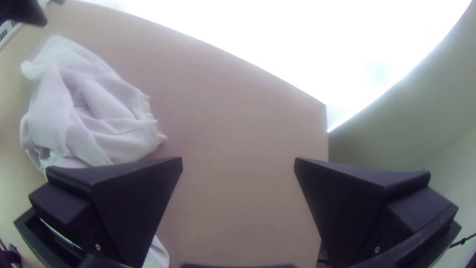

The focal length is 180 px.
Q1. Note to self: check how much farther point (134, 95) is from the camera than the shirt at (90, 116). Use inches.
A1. 2.9 inches

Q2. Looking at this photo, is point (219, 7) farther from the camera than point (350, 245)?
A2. yes

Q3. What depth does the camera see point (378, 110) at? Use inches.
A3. 26.8 inches

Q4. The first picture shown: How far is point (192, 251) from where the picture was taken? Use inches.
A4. 9.6 inches

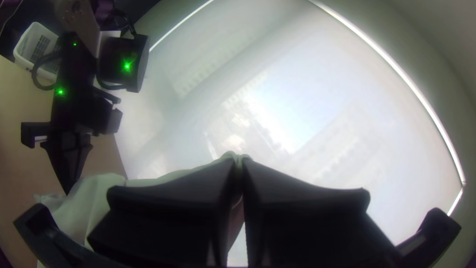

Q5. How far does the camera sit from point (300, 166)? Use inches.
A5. 26.3 inches

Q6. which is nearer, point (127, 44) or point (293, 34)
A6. point (127, 44)

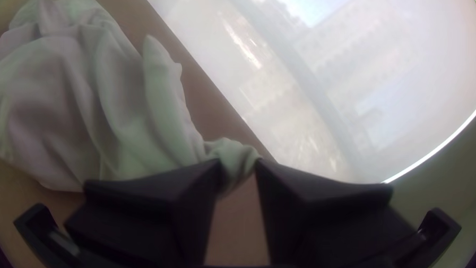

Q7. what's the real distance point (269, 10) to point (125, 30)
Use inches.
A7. 18.4 inches

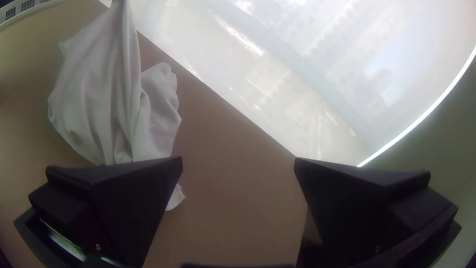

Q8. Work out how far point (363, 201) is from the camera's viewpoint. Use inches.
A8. 2.0 inches

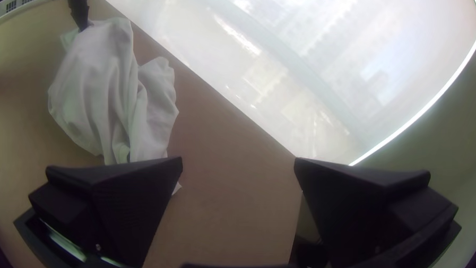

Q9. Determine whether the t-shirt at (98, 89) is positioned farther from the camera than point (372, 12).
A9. no

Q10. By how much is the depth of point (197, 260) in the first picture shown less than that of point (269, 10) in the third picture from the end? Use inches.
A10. 10.8 inches

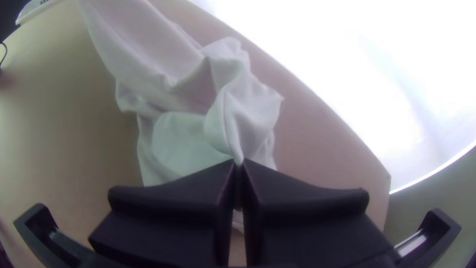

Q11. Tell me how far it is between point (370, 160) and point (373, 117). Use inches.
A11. 9.6 inches

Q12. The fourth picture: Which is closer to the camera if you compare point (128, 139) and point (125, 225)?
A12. point (125, 225)

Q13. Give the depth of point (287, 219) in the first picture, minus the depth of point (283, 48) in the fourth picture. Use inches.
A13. -10.6 inches

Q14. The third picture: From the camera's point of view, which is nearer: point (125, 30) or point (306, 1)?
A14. point (125, 30)

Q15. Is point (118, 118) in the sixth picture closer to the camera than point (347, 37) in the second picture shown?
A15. yes

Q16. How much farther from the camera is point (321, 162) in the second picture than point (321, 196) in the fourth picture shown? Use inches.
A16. 22.3 inches

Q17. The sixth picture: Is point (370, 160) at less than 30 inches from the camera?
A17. yes

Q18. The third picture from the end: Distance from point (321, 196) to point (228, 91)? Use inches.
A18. 29.4 inches

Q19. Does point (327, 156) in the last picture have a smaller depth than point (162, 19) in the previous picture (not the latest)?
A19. yes

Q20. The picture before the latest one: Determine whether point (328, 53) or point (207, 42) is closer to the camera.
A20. point (328, 53)

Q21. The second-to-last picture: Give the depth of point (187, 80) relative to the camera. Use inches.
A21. 19.7 inches

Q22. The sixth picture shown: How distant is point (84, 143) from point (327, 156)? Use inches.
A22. 16.3 inches

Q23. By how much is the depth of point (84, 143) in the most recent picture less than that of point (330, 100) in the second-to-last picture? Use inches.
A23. 18.0 inches

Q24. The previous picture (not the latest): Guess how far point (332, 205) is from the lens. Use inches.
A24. 2.7 inches

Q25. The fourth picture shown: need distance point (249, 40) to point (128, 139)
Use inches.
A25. 21.9 inches

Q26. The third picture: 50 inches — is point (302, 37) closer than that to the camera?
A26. yes

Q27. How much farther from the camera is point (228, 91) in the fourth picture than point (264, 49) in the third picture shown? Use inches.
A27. 7.7 inches

